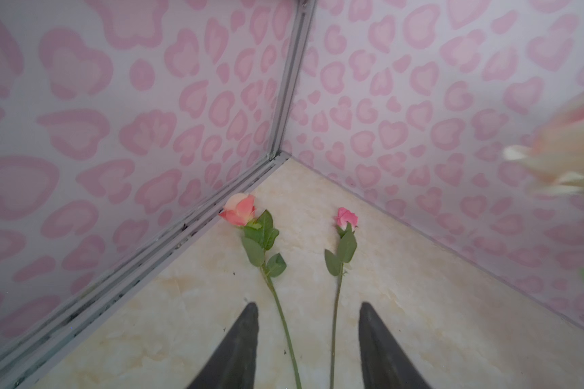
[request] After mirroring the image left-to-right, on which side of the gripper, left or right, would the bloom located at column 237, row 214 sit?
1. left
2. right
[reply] 2
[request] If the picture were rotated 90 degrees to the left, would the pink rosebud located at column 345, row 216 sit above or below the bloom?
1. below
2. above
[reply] 2
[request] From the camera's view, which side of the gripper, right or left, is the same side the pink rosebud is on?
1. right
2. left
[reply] 1
